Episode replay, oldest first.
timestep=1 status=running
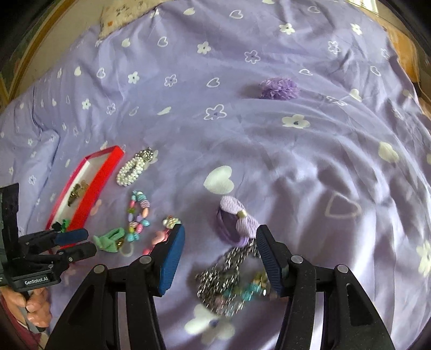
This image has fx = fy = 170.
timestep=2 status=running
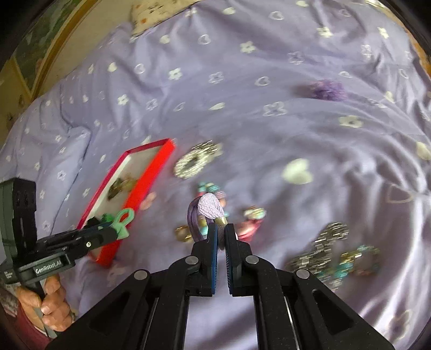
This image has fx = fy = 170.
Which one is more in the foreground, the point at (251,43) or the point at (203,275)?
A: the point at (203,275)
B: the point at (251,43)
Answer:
A: the point at (203,275)
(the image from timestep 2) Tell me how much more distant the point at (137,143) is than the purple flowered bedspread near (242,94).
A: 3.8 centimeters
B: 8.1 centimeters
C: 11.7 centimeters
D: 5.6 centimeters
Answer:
C: 11.7 centimeters
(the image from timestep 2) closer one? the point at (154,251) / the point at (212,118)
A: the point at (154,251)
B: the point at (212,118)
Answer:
A: the point at (154,251)
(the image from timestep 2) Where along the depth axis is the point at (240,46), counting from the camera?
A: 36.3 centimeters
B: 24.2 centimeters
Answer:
A: 36.3 centimeters
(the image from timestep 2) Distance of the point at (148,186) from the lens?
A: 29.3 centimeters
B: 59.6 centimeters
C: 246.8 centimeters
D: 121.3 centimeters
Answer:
A: 29.3 centimeters
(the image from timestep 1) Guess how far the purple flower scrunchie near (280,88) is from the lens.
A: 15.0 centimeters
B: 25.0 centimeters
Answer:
B: 25.0 centimeters
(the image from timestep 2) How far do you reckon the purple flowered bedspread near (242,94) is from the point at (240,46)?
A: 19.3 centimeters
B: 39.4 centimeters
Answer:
A: 19.3 centimeters
